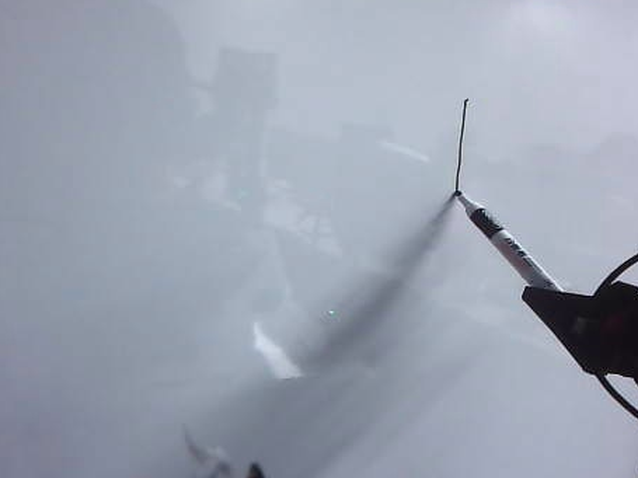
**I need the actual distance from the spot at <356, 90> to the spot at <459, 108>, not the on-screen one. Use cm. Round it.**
10

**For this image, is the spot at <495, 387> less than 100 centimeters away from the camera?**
yep

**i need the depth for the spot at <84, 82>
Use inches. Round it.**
14

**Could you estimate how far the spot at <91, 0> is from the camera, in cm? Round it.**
35

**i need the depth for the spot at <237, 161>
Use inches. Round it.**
16

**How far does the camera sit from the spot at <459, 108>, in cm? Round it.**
51

